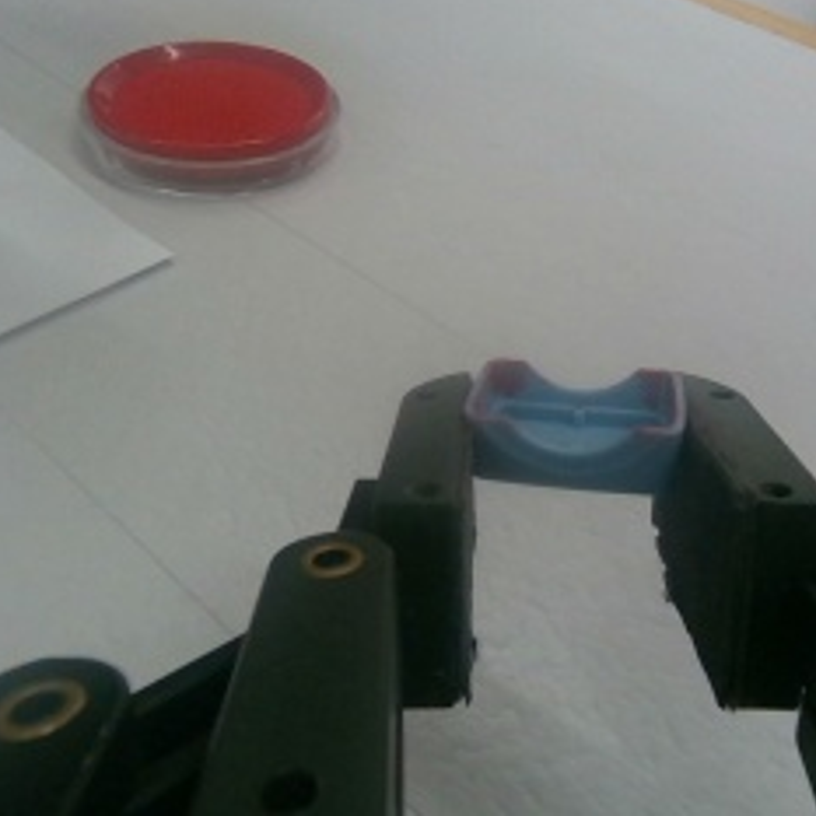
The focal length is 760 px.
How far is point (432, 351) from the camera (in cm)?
19.6
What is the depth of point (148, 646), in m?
0.134
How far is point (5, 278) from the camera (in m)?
0.192
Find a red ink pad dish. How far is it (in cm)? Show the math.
Location: (208, 113)
Opposite edges: (85, 117), (334, 117)
Apparent size = 334 - 85 = 249 px
Real size: about 7.3 cm
Depth = focal length * real size / apparent size = 760 * 7.3 / 249 = 22.3 cm
